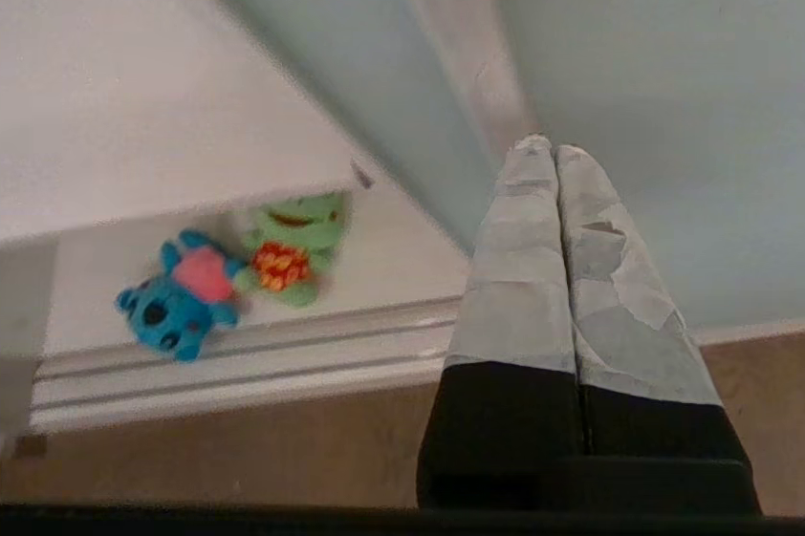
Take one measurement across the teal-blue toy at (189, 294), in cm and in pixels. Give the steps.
Actual size ≈ 15.9 cm
Edges: (146, 344), (226, 254)
Apparent size = √((226 - 146)² + (344 - 254)²) = 120 px
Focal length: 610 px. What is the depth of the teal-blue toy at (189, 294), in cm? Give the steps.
Depth = focal length · actual size / apparent size = 610 · 15.9 / 120 = 80.8 cm
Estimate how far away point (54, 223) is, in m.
0.45
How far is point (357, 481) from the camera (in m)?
0.89
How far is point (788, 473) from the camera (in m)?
0.82
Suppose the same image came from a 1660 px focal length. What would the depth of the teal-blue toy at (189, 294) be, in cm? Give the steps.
Depth = focal length · actual size / apparent size = 1660 · 15.9 / 120 = 219.9 cm
